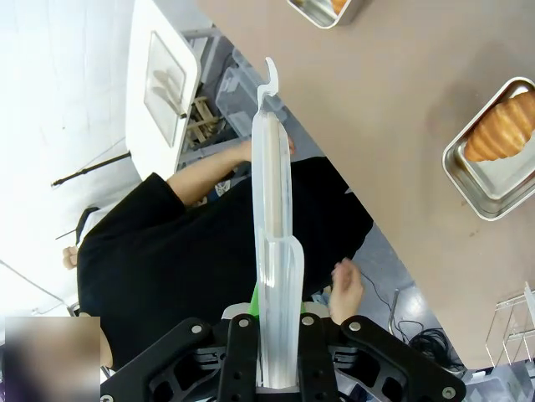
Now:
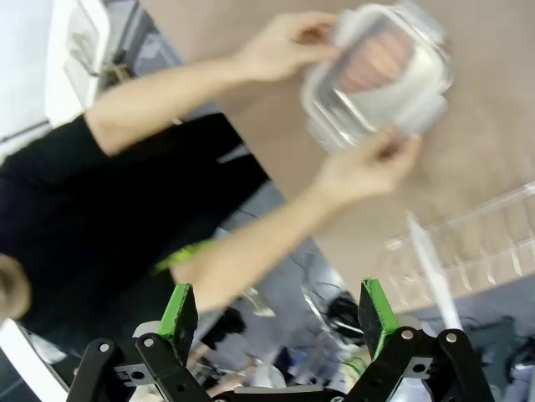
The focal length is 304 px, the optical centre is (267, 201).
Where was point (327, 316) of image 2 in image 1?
hidden
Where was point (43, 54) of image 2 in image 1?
[120, 86]
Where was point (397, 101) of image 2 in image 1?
[519, 169]
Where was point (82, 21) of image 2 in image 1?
[164, 58]
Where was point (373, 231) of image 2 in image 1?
[483, 292]
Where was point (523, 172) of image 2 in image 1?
out of view
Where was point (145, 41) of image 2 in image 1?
[225, 74]
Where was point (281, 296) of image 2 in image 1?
hidden
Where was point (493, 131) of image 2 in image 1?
out of view
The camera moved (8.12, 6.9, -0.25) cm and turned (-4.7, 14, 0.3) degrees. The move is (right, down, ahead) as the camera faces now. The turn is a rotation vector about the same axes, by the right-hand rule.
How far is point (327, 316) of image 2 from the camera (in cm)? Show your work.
Match in image 1: hidden, so can't triangulate
Estimated depth ≈ 206.4 cm
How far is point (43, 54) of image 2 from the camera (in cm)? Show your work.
Match in image 1: (120, 86)
Lens distortion: too large to triangulate
Estimated depth ≈ 155.9 cm
